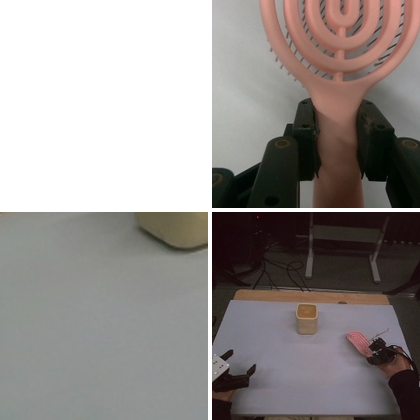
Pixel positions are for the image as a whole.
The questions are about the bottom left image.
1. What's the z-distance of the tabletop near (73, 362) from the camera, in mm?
~237 mm.
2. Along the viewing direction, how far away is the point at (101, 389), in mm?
~221 mm.
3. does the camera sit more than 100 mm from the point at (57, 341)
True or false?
True.
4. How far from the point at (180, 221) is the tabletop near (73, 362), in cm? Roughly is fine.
~16 cm.
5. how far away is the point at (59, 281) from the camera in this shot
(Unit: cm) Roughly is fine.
~31 cm.
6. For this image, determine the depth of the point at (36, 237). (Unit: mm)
~374 mm.
